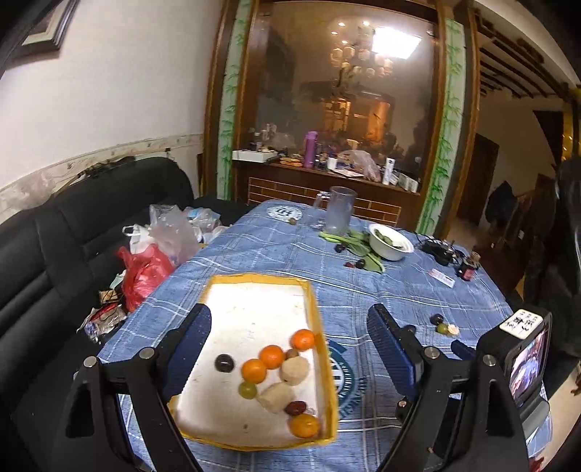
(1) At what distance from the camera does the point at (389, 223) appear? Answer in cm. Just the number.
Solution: 127.7
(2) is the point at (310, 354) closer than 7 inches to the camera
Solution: no
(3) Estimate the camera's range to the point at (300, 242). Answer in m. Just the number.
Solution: 0.616
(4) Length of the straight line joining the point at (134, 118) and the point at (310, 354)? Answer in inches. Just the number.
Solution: 57.1
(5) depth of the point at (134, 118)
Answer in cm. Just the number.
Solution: 92.5
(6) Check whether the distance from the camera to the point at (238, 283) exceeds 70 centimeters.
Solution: no
